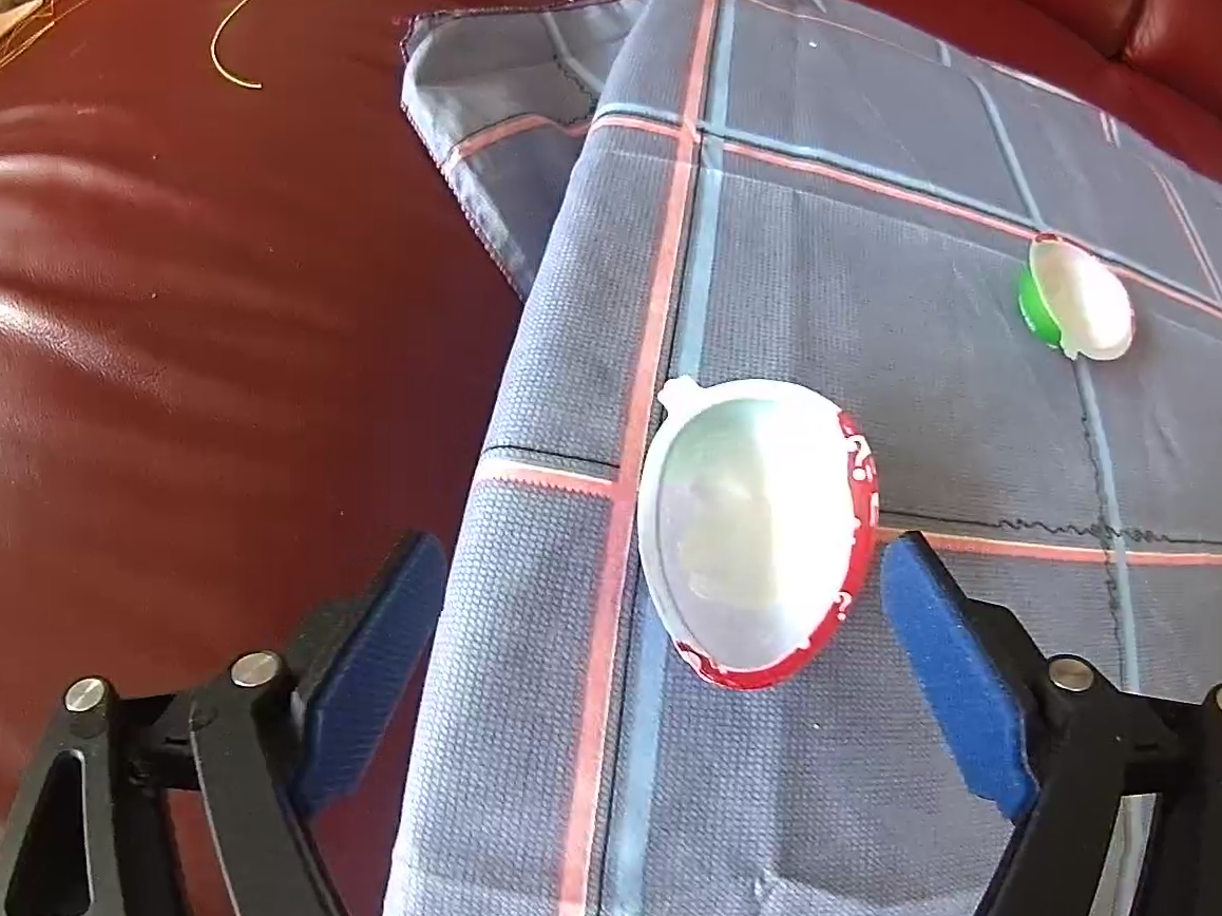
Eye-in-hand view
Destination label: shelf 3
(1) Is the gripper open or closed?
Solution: Open
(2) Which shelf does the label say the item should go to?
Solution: Shelf 3
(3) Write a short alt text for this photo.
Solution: A robot gripper with blue pads reaches toward an egg-shaped plastic shell on a checked cloth over dark red leather.
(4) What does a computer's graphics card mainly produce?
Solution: Images for the display
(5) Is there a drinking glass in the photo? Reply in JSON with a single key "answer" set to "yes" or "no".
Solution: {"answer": "no"}
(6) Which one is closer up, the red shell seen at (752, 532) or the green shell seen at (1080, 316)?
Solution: The red shell
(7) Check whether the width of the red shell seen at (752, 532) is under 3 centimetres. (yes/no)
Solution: No
